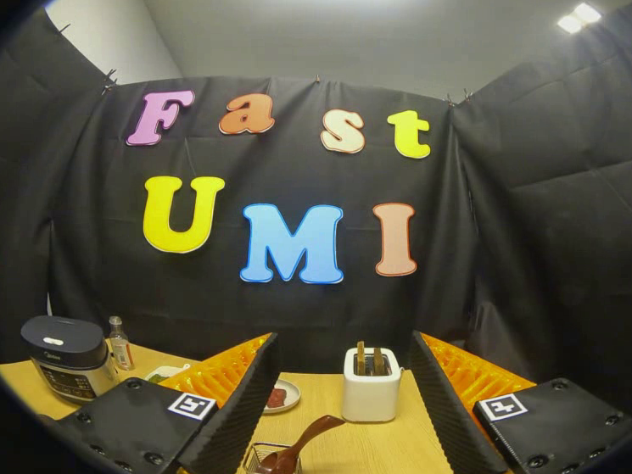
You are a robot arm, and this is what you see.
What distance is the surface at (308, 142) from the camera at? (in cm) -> Around 104.4 cm
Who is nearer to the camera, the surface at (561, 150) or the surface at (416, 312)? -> The surface at (561, 150)
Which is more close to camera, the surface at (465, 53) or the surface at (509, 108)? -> The surface at (509, 108)
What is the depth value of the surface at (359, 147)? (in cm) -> Around 106.7 cm
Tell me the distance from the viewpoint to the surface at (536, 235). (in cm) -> Around 63.1 cm
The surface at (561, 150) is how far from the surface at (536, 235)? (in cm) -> Around 31.4 cm
